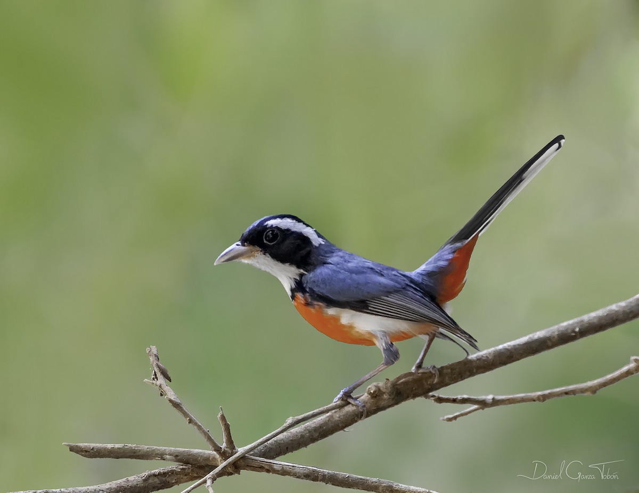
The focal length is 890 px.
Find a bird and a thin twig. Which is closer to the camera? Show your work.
Bird: at (370, 283), depth ≈ 28.3 cm
Thin twig: at (173, 399), depth ≈ 23.9 cm
Compare the depths: 23.9 < 28.3
Closer to the camera: thin twig
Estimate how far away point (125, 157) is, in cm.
35.6
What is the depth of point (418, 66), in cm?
37.0
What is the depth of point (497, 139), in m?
0.37
